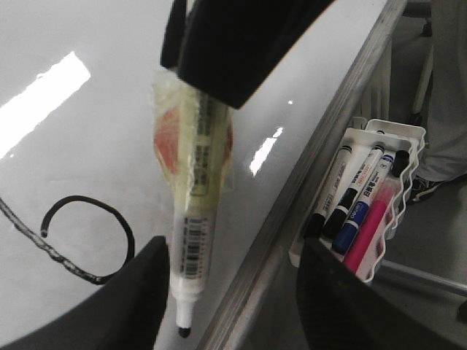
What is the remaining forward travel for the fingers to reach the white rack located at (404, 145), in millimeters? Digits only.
325

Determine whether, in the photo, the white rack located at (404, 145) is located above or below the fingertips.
above

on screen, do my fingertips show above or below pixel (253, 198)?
below

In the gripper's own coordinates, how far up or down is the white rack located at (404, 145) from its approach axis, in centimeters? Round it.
down: 7

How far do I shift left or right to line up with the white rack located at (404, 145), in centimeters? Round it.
right: 22

